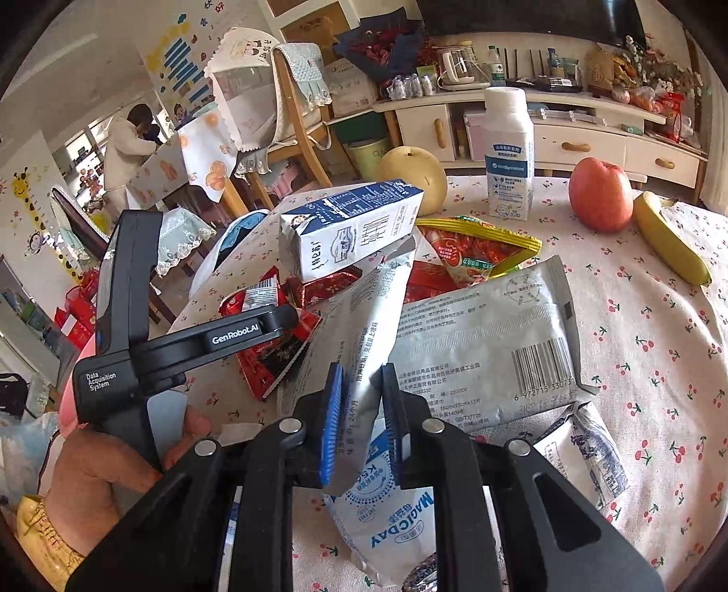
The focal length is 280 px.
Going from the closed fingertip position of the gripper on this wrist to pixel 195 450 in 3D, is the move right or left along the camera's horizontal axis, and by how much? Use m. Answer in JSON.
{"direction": "left", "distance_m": 0.050}

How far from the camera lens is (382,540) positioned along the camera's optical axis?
0.095 m

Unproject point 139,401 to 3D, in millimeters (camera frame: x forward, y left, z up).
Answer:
(95, 108, -48)

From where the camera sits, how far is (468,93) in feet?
2.951

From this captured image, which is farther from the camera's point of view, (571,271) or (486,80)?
(486,80)

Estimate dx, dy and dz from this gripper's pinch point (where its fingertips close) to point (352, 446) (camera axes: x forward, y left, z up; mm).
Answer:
(-23, 7, -24)

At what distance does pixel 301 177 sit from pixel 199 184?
90.0cm

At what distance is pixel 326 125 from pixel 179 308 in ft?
4.238

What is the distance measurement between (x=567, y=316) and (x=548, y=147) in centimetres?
124.5

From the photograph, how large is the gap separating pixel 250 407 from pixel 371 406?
0.450ft

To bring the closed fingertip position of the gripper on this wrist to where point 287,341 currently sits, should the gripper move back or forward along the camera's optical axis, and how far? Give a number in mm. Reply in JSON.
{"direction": "forward", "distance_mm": 83}

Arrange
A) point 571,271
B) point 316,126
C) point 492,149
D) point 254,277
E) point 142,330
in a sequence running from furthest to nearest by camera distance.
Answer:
point 316,126, point 254,277, point 492,149, point 571,271, point 142,330

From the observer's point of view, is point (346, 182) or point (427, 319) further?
point (346, 182)

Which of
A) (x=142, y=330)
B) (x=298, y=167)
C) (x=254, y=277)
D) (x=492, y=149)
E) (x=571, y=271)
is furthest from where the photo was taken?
(x=298, y=167)

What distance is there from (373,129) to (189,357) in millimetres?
1468

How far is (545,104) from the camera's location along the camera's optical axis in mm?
824

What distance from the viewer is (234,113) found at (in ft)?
3.093

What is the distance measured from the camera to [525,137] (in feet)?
0.618

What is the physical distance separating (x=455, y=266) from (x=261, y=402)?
0.580 feet

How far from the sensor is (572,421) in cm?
10.0

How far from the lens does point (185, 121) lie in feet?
3.388

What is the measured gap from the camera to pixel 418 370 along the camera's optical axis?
15.1 cm

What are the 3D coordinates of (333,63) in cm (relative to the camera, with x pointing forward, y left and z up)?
(111.1, 18.0, 130.4)

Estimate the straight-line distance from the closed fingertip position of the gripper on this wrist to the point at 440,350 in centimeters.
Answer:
4.6

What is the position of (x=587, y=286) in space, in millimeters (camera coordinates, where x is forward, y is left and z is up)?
(176, -181, 13)

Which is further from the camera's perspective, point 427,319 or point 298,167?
point 298,167

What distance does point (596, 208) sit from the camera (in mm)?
190
